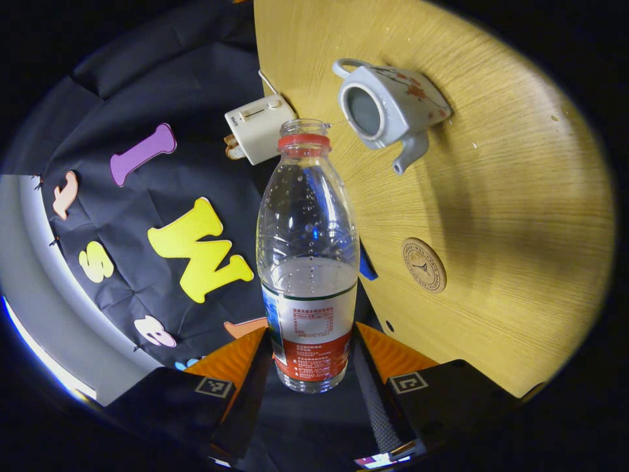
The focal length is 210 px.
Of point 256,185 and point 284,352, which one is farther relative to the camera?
point 256,185

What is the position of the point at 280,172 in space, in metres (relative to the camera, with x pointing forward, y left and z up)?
(0.105, 0.018, 0.038)

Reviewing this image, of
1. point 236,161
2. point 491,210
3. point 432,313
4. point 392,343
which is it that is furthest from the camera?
point 236,161

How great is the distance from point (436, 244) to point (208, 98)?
823 millimetres

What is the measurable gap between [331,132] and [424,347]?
0.663 metres

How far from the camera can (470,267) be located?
0.207 m

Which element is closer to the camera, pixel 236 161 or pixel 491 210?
pixel 491 210

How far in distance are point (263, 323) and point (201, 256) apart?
0.358 m

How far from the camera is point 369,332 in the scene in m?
0.119

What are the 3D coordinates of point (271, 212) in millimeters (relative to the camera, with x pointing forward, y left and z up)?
(100, 21, 13)

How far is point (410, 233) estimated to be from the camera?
1.018ft

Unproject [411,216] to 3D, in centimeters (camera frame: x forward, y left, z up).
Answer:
(28.5, -14.2, 3.4)

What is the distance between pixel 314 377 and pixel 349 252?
3.81 inches

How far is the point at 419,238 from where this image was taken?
11.50 inches

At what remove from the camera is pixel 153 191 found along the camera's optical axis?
1.923ft

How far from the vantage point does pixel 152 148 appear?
541 mm

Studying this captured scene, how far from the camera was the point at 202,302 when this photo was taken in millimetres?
663

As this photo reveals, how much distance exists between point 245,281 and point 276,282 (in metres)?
0.646

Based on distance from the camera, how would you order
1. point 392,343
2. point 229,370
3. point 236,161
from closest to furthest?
point 229,370 → point 392,343 → point 236,161

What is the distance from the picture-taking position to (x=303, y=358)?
0.103m

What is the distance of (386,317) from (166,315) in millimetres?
901

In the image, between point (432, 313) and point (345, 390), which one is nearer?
point (432, 313)

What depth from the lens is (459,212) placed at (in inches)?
7.45
